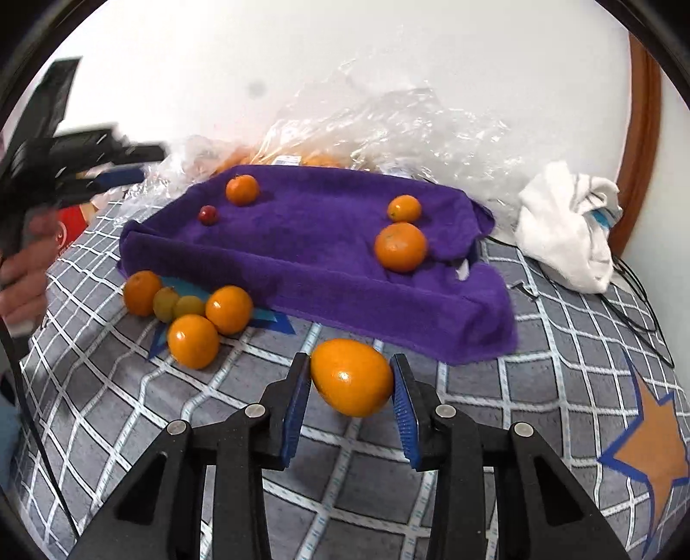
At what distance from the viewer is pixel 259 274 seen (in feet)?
0.56

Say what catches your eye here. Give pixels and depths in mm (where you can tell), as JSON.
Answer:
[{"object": "black cable", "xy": [647, 302]}, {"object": "purple towel", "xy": [311, 259]}, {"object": "small red fruit", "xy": [208, 214], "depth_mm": 259}, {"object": "crumpled white cloth", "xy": [565, 224], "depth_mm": 189}, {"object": "grey checked sheet", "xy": [367, 496], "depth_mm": 96}, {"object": "orange star", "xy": [651, 457]}]

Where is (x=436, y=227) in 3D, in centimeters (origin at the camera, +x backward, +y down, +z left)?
(-26.6, -7.0, -9.1)

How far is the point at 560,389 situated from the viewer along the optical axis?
0.12 metres

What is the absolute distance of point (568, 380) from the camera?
13.0 cm

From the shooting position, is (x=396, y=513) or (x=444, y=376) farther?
(x=444, y=376)

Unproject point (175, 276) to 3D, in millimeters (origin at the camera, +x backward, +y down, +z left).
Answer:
(-198, -15, 154)

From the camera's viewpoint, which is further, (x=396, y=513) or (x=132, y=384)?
(x=132, y=384)

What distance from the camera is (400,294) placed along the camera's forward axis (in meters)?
0.15

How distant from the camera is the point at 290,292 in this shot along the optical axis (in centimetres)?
17.0

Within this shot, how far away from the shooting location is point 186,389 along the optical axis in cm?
13.0

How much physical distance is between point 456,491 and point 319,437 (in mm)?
88

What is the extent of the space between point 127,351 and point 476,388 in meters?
0.24

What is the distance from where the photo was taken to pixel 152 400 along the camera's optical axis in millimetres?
120

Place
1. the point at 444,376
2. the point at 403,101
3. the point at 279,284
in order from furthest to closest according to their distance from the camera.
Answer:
the point at 403,101 > the point at 279,284 > the point at 444,376

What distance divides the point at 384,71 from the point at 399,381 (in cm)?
46.7

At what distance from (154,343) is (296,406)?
144mm

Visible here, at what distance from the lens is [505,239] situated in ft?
0.89
